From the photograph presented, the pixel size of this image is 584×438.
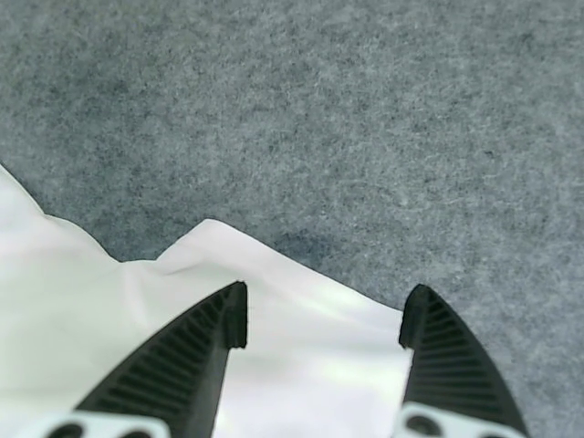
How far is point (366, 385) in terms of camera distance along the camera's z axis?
168 mm

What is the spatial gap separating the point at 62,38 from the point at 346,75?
0.511ft

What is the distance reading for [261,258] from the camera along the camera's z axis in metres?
0.186

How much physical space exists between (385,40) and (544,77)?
7.2cm

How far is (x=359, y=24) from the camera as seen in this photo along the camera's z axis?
0.667ft

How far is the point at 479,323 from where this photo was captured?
0.171m

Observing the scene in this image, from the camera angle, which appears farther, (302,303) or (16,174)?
(16,174)

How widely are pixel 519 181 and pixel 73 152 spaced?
215 mm

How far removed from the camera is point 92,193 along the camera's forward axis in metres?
0.210

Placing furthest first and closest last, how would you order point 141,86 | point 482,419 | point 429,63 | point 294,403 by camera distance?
point 141,86, point 429,63, point 294,403, point 482,419

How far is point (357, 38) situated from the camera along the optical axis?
20.2 cm

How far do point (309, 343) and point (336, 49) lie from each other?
0.455 ft

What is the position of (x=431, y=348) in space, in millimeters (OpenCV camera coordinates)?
(33, 31, 96)

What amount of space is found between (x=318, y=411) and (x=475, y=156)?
127mm

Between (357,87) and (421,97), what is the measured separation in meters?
0.030

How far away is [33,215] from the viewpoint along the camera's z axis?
0.196 m

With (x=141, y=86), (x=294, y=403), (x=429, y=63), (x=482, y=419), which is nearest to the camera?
(x=482, y=419)

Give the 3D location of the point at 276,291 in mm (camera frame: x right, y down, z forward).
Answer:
(-4, 34, 182)

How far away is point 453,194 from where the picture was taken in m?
0.181

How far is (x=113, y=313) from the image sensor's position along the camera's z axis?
0.609 ft

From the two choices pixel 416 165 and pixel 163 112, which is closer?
pixel 416 165

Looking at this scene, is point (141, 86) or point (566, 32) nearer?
point (566, 32)

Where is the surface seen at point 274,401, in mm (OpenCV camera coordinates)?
(-5, 76, 171)
